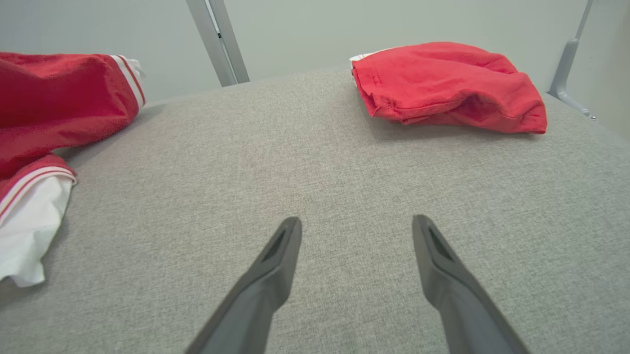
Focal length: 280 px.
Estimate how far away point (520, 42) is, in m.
0.788
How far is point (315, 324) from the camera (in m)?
0.155
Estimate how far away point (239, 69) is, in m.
0.701
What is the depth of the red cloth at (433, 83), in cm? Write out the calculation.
Physical span: about 16.4 cm
Endpoints: (354, 77), (538, 92)
Span in the image = sqrt((538 - 354)^2 + (92 - 77)^2) = 185 px
Distance = focal length * physical span / span in the image = 280 * 16.4 / 185 = 24.8 cm
